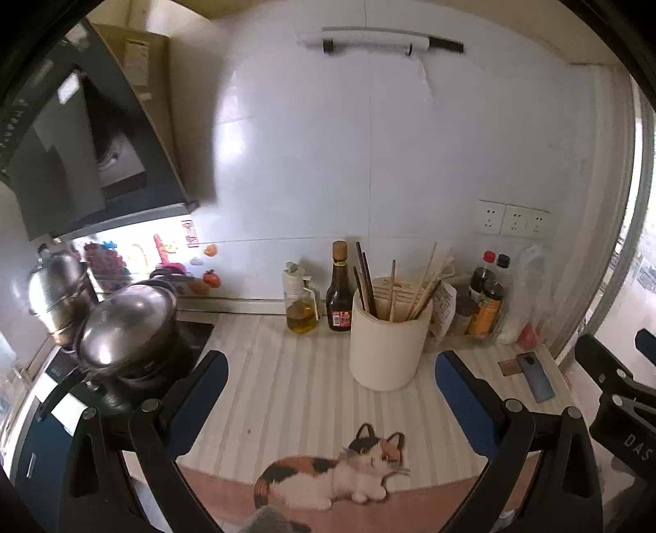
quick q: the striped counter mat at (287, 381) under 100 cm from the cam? Yes
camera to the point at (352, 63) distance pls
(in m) Depth: 0.350 m.
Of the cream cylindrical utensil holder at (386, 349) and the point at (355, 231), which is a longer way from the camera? The point at (355, 231) is further away.
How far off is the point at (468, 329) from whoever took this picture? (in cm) The camera is 54.8 cm from the point at (468, 329).
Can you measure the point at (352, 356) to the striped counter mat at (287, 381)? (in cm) It comes to 15.9 cm.
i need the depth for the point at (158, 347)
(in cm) The camera is 43.2 cm from the point at (158, 347).
